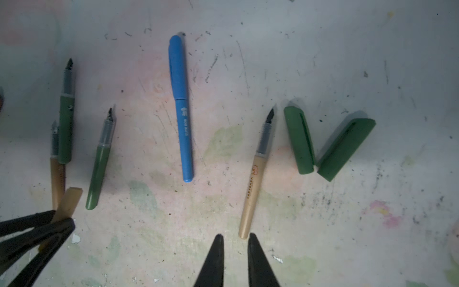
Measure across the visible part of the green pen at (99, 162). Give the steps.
True span ~ 11.9 cm
Endpoints: (90, 209), (111, 110)
Apparent span = sqrt((111 - 90)**2 + (209 - 110)**2) = 101 px
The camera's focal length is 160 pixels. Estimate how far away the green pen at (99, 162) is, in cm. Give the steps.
Depth = focal length * true span / apparent span = 160 * 11.9 / 101 = 18.9 cm
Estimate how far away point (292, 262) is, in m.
0.159
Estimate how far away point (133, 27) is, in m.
0.185
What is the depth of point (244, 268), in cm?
17.1
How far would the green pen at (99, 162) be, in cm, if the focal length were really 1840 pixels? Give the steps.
Depth = focal length * true span / apparent span = 1840 * 11.9 / 101 = 216.8 cm
